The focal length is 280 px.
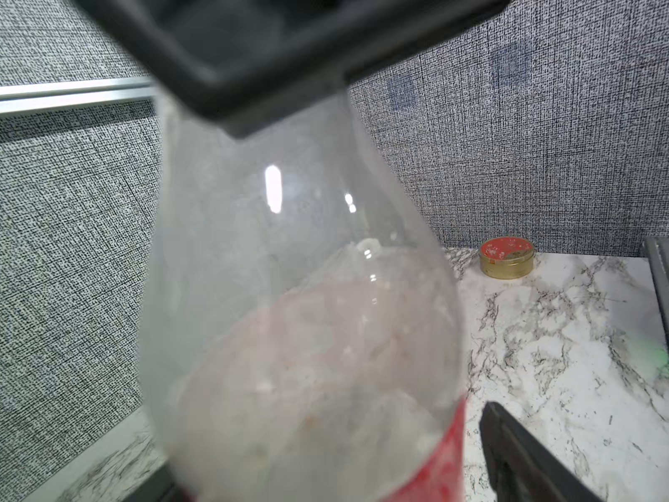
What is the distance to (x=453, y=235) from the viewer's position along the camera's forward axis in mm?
723

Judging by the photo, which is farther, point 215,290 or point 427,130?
point 427,130

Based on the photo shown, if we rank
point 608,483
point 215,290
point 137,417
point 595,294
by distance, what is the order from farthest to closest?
1. point 137,417
2. point 595,294
3. point 608,483
4. point 215,290

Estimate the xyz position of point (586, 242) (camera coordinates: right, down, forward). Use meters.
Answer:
(0.526, -0.017, 0.539)

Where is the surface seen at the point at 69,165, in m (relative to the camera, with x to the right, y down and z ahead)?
(-0.418, -0.127, 0.489)

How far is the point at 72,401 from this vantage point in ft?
1.684

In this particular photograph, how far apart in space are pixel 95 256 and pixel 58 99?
9.00 inches

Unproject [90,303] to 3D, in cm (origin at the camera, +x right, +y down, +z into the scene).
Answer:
(-42.2, 8.6, 53.0)

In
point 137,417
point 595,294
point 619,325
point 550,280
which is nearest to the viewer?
point 619,325

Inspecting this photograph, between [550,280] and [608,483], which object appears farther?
[550,280]

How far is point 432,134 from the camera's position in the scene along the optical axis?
643mm

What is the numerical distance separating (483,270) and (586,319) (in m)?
0.188

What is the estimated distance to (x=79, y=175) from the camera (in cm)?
49.8

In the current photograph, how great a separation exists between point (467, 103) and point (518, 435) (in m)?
0.647

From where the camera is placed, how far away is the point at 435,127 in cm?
63.3

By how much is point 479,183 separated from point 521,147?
10.6 cm

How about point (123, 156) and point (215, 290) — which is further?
point (123, 156)

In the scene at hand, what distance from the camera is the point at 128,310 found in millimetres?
565

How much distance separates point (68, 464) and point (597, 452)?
70.1cm

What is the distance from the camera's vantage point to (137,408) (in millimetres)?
528

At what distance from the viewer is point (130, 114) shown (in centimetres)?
53.4

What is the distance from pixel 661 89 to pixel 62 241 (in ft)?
3.189

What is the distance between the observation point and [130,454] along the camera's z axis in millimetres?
444
